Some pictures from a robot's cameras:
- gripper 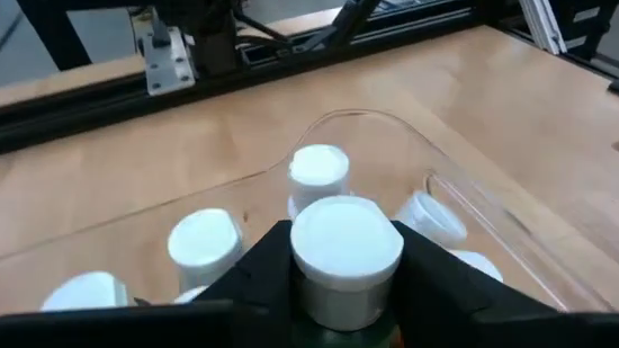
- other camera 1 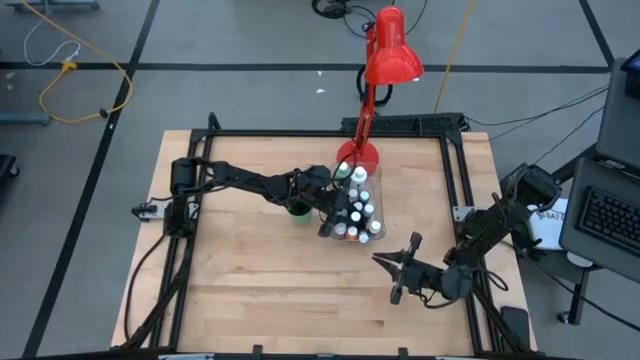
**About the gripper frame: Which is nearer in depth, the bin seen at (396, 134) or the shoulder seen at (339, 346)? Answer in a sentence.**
Between the shoulder seen at (339, 346) and the bin seen at (396, 134), the nearer to the camera turns out to be the shoulder.

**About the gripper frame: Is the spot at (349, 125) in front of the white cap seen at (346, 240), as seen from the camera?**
no

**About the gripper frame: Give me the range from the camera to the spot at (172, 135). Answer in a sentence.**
The image puts the spot at (172, 135) at a depth of 0.363 meters.

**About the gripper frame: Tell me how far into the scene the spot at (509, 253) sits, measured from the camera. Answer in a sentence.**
From where the picture was taken, the spot at (509, 253) is about 0.234 meters away.

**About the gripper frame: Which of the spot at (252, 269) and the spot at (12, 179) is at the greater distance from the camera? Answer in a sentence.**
Comparing the spot at (252, 269) with the spot at (12, 179), the object at greater depth is the spot at (12, 179).

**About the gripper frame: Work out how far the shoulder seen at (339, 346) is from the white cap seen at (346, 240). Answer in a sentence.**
From the shoulder seen at (339, 346) to the white cap seen at (346, 240) it is 0.026 meters.

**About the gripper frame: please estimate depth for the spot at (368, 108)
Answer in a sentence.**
The spot at (368, 108) appears at a camera distance of 0.368 meters.

